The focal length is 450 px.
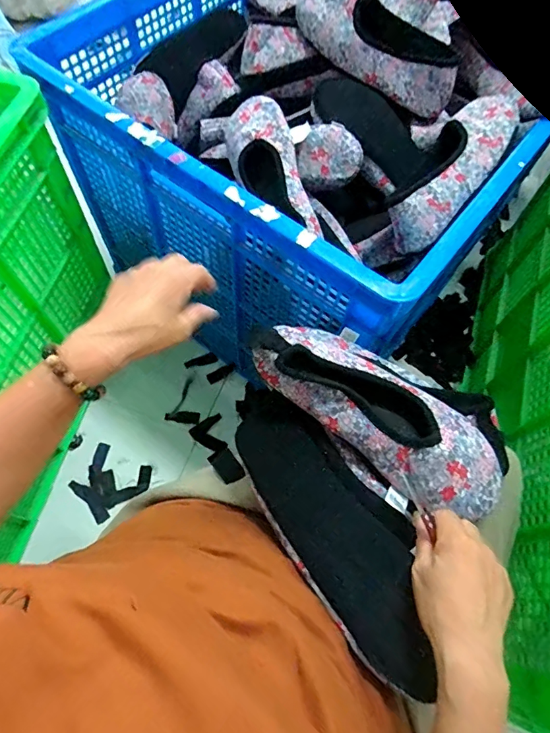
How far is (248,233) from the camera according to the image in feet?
1.993

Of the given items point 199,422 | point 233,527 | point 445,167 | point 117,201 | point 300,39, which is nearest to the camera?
point 233,527

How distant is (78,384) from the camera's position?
0.325 meters

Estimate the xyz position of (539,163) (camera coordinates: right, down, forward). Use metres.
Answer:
(0.761, -0.583, 1.292)

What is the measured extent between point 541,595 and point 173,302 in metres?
0.536

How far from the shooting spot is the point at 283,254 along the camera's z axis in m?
0.590

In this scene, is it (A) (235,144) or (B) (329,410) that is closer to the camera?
(B) (329,410)

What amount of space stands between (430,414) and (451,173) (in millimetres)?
362

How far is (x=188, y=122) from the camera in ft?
2.549

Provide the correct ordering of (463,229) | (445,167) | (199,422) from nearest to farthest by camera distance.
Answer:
1. (463,229)
2. (445,167)
3. (199,422)

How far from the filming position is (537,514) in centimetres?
58.9

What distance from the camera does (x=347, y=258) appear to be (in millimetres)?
503

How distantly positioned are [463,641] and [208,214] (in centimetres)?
56.3

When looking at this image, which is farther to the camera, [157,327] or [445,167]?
[445,167]

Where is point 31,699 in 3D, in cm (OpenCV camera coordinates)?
(-9.1, 12.5, 16.8)

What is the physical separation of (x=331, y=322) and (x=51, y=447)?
38.7 centimetres

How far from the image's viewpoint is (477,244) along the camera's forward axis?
1.283m

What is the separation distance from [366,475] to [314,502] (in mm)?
58

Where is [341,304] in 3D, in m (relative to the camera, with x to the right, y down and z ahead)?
(0.085, -0.079, 0.579)

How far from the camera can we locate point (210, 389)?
3.270ft

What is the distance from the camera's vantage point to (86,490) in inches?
34.64

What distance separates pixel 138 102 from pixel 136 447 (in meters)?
0.637

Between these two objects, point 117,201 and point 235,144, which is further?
point 117,201
